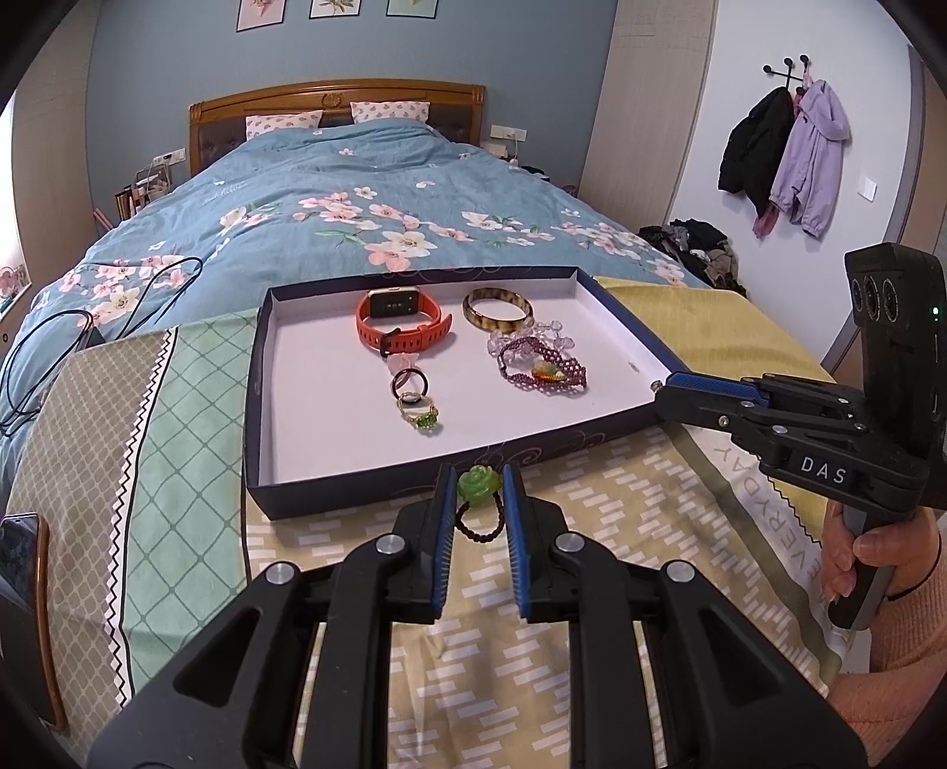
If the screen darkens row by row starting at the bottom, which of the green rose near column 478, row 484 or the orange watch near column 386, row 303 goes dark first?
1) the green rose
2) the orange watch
1)
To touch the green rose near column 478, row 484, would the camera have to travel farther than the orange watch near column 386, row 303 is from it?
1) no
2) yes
1)
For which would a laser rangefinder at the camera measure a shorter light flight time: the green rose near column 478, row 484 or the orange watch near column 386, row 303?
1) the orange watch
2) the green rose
2)
